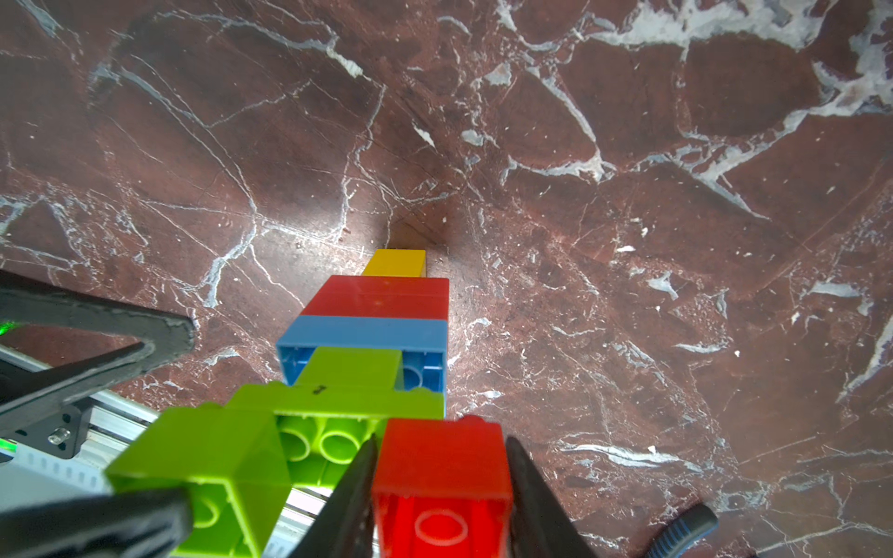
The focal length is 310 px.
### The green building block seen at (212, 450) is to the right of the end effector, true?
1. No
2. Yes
1.

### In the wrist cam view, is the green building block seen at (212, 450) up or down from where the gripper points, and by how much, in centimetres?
Up: 1.6cm

